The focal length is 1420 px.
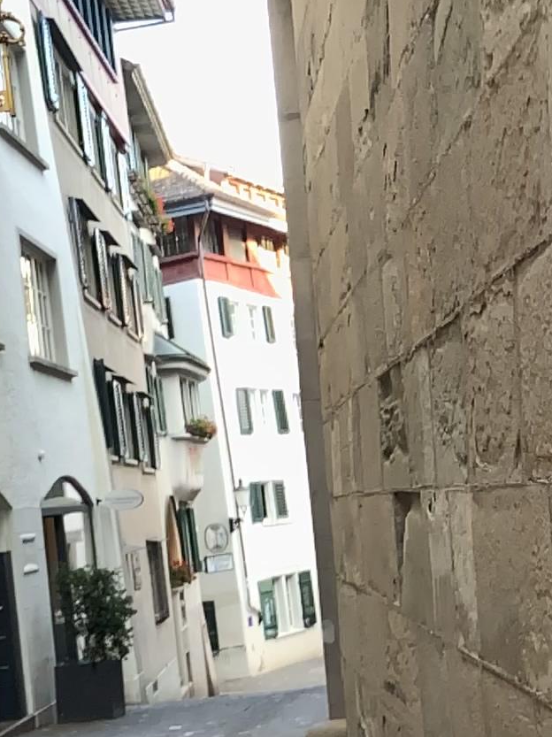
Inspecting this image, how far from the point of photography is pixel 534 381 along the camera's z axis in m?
1.83

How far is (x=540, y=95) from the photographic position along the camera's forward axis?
174cm

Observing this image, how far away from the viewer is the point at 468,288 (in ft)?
7.50

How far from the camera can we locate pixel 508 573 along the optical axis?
6.80 feet
